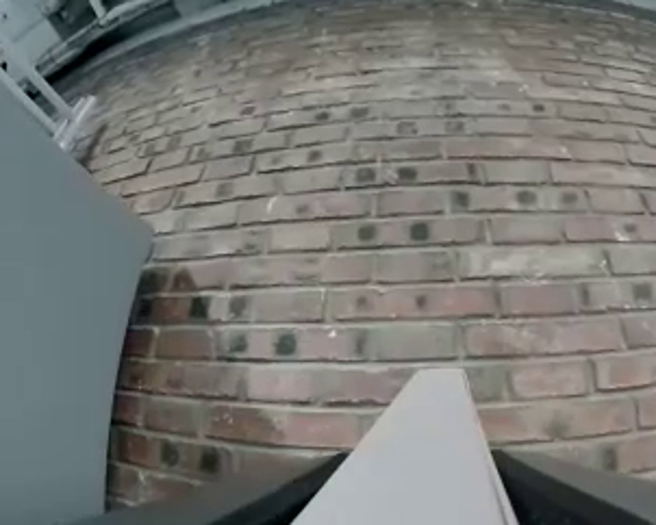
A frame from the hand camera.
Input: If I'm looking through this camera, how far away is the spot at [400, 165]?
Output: 56.1 centimeters
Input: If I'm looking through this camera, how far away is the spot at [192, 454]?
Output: 43.5 centimeters
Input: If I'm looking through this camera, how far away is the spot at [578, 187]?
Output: 45.1 centimeters
